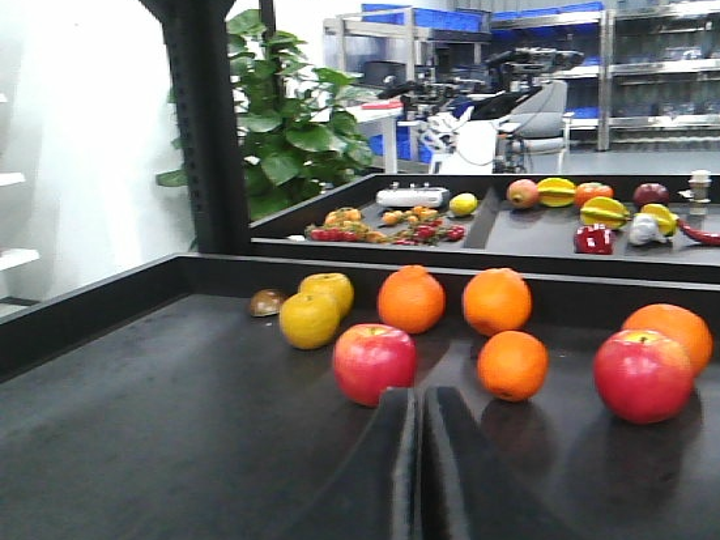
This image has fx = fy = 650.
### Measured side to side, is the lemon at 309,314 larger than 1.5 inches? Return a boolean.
True

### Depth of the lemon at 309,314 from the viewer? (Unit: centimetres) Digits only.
86.6

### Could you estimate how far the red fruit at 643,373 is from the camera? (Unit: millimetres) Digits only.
627

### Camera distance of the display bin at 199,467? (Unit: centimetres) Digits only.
63.0

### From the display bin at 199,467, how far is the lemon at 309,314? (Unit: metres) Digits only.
0.279

